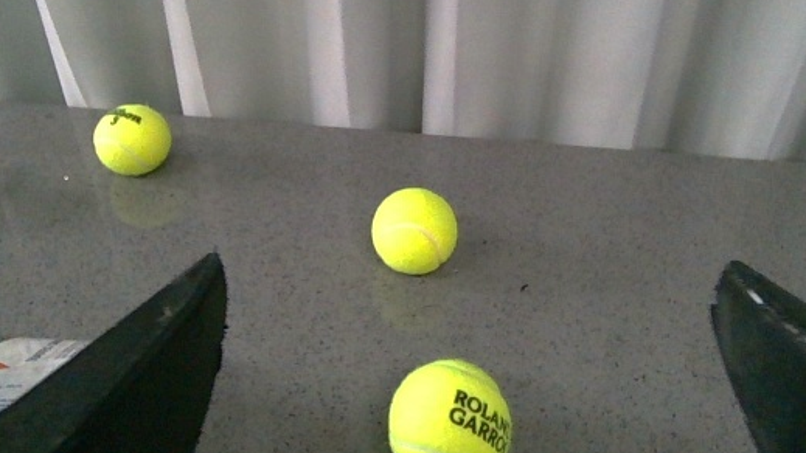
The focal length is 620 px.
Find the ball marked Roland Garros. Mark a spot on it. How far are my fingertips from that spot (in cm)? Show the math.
Where the fingertips would meet: pixel (457, 275), depth ≈ 10.0 cm
Ball marked Roland Garros: pixel (451, 425), depth ≈ 30.6 cm
Ahead = object depth − fingertip depth = 30.6 − 10.0 = 20.6 cm
Right of the fingertips ≈ 1.3 cm
Down from the fingertips ≈ 12.1 cm
Distance = √(ahead² + right² + down²) = √(20.6² + 1.3² + 12.1²) = 23.9 cm
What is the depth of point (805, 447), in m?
0.079
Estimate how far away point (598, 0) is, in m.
0.608
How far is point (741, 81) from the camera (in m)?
0.641
